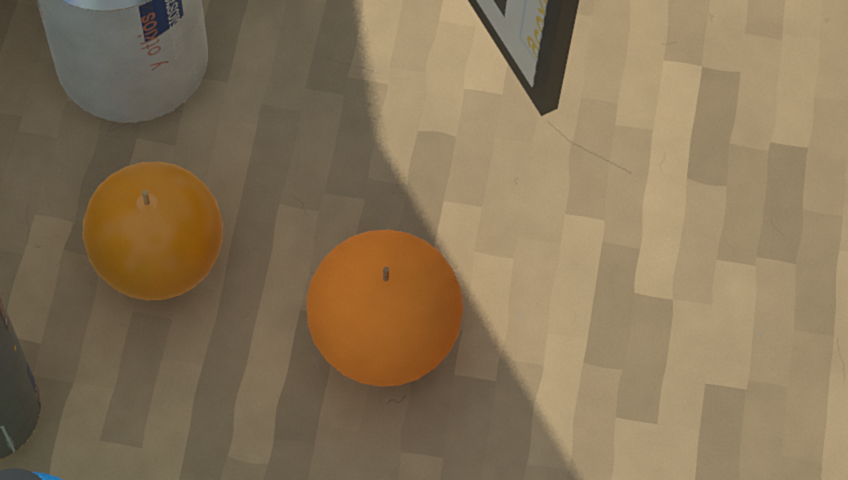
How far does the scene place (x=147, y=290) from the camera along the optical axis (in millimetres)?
860

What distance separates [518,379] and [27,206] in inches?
9.64

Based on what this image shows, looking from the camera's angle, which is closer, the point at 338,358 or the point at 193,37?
the point at 338,358

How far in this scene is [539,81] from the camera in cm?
79.5

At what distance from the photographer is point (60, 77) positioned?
92.4 centimetres

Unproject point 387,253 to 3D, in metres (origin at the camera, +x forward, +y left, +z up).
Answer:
(0.840, 0.016, -0.006)

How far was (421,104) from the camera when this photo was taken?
0.943 m

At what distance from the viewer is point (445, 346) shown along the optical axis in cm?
84.8

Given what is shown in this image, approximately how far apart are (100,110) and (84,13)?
89 mm

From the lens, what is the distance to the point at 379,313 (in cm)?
82.8

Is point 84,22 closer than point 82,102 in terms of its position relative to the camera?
Yes

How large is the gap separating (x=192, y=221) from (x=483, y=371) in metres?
0.149

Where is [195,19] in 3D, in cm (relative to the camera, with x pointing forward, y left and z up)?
(89.2, 10.5, 10.2)

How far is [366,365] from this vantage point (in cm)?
83.8

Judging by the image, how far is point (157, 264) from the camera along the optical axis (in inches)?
33.47

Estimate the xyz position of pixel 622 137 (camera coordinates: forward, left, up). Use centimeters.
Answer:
(93.9, -9.6, 5.0)

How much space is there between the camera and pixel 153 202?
0.851 m

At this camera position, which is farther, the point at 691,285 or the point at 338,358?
the point at 691,285

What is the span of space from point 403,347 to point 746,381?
16.7 cm

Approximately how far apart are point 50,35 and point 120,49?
4.0 centimetres

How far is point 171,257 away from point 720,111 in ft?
0.926
